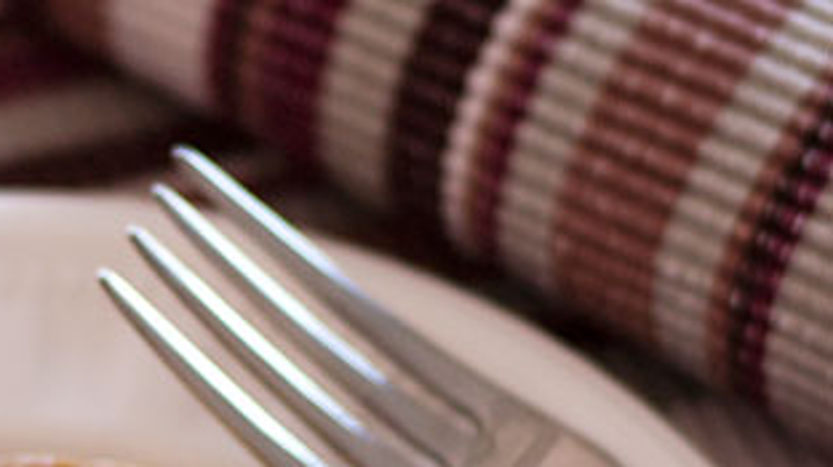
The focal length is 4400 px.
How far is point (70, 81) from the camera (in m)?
0.569
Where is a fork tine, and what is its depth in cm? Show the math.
Pixel: (348, 297)
Edge pixels: (174, 150), (489, 414)
Apparent size = √((489 − 174)² + (414 − 150)²) = 411 px
Physical size ≈ 4.6 cm
Depth = focal length × physical size / apparent size = 4400 × 4.6 / 411 = 49.2 cm
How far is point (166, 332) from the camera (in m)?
0.489
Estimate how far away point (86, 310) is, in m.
0.503
